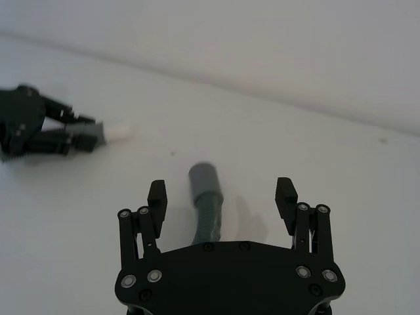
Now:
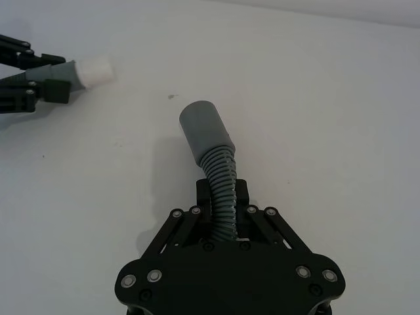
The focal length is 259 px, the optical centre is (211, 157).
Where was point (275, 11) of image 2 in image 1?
[258, 102]
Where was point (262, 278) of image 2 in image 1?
on the gripper
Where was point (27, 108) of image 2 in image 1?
[63, 152]
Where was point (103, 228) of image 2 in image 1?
[107, 251]
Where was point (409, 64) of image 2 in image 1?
[354, 152]
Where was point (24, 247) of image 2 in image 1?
[40, 261]
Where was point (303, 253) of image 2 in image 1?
on the gripper
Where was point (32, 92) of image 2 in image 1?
[70, 141]
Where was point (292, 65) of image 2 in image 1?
[267, 144]
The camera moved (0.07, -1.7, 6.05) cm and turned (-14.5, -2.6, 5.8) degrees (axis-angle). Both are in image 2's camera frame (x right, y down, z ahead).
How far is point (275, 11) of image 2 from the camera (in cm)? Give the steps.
In image 1: (258, 102)
Lens distortion: small
Corrected for the turn = (258, 102) rotated by (14.5, 2.6, -5.8) degrees = (265, 21)
Shift in x = 265 − 275 = -10 px
Pixels from centre = 265 − 211 = 54 px
Depth = (focal length × move right − pixels from centre × move ahead) / shift = (259 × 0.07 − 54 × 6.05) / (-10) = (18.13 − 326.7) / (-10) = -308.57 / (-10) = 30.9 cm
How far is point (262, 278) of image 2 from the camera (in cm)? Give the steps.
In image 1: it moves with the camera, so can't triangulate
Depth ≈ 10.0 cm
